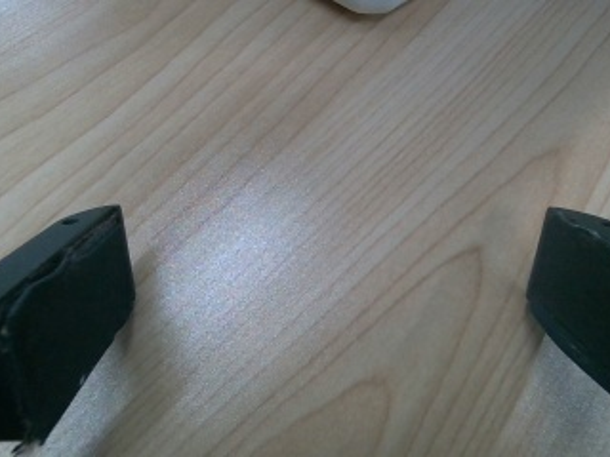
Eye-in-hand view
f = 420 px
(1) Range to the spot at (286, 307)?
[1] 6.0 inches [2] 2.5 inches [3] 3.8 inches
Solution: [3]
(2) What depth does the camera see the spot at (485, 79) at?
[1] 5.0 inches [2] 10.0 inches
Solution: [1]
(3) how far away is the spot at (258, 233) from the camera in this shot
[1] 2.0 inches [2] 4.1 inches
Solution: [2]
(4) For this image, determine the depth of the spot at (496, 282).
[1] 2.1 inches [2] 4.0 inches
Solution: [2]
(5) Checking: how far is the spot at (52, 103) from my camera right now?
[1] 2.5 inches [2] 4.7 inches [3] 1.3 inches
Solution: [2]
(6) how far the spot at (52, 103) from the spot at (454, 126)
[1] 1.0 inches [2] 2.1 inches [3] 0.4 inches [4] 4.6 inches
Solution: [4]
(7) Tell me the distance between the camera and the spot at (454, 126).
[1] 4.7 inches [2] 3.2 inches
Solution: [1]
